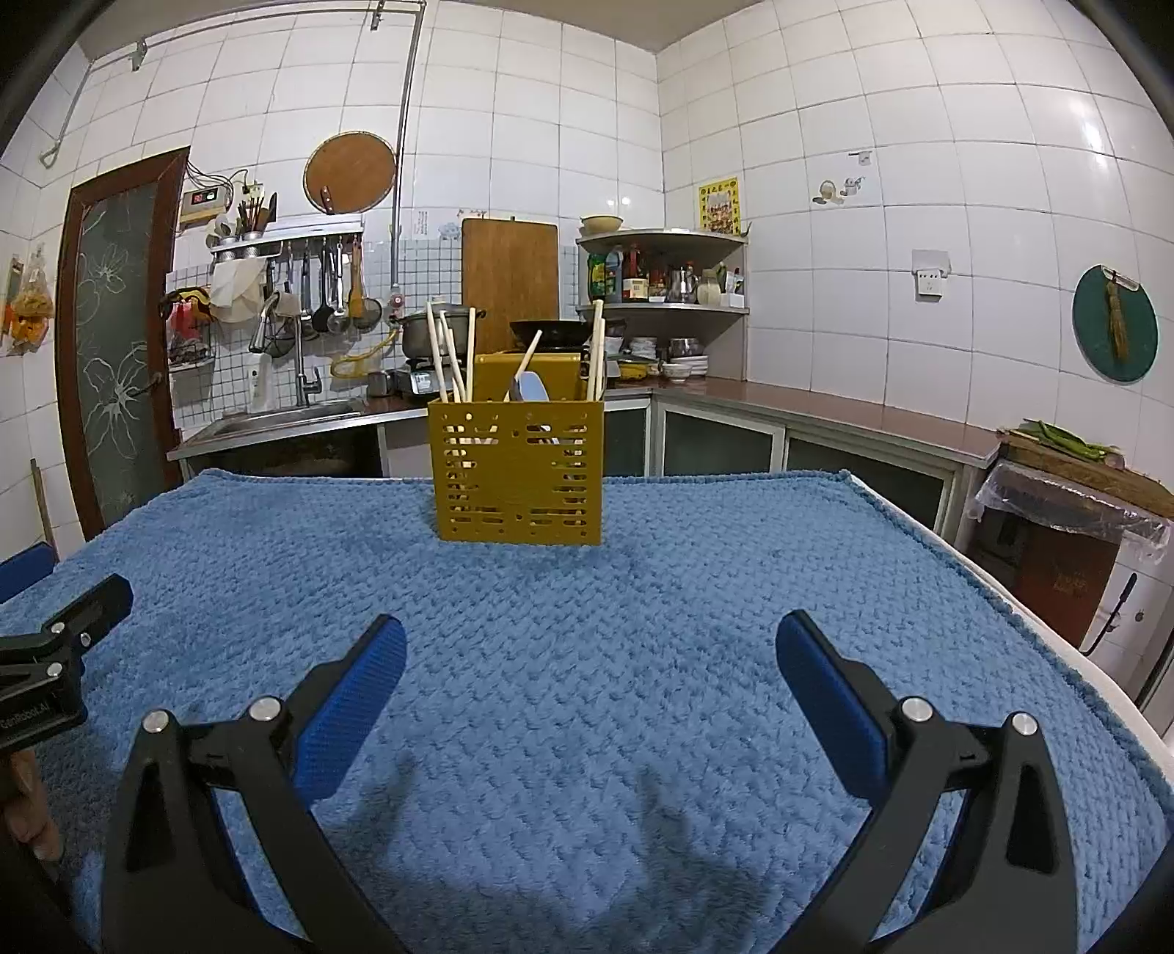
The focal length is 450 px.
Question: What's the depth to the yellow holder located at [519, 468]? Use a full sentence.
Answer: The distance from the camera to the yellow holder located at [519, 468] comes out to 38 cm.

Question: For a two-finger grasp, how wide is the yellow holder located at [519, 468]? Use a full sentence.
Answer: The width of the yellow holder located at [519, 468] is 15 cm.

